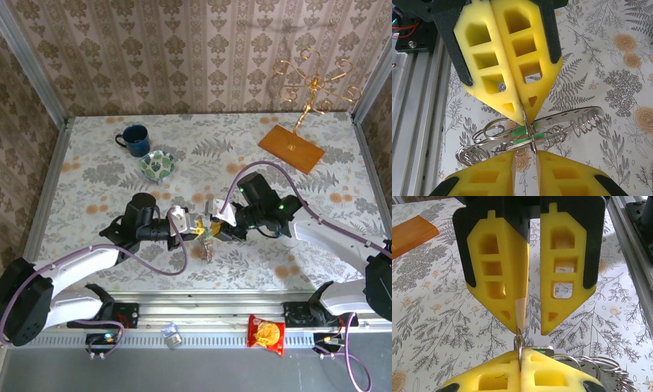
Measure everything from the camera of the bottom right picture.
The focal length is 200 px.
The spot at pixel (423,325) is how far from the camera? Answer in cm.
30.0 centimetres
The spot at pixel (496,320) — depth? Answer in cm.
28.7 centimetres
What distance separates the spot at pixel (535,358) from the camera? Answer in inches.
3.3 inches
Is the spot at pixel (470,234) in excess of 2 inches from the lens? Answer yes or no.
yes
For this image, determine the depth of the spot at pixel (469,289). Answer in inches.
4.1 inches
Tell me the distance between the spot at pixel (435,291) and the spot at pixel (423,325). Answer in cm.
6.9 centimetres
